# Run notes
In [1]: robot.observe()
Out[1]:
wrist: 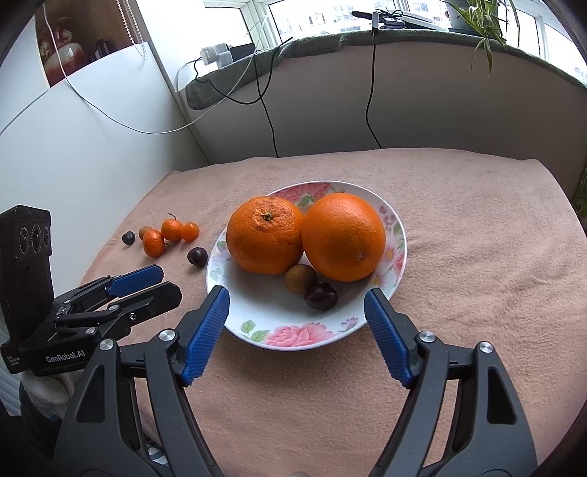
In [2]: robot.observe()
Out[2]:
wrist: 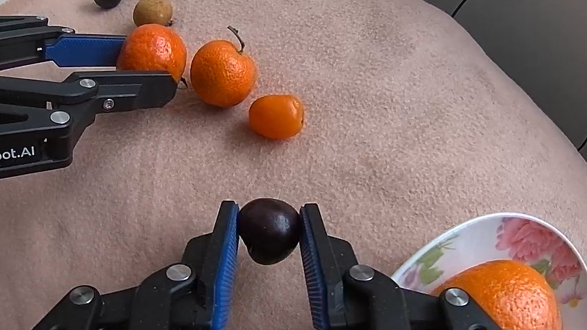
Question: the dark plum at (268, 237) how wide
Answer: 2.3 centimeters.

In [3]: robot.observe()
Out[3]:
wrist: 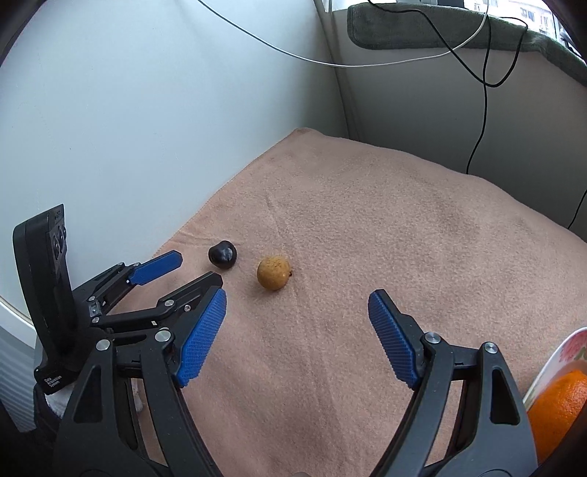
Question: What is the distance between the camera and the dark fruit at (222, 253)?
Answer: 20.6 centimeters.

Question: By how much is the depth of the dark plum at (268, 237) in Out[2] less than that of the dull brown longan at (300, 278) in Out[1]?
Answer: 6.8 centimeters.

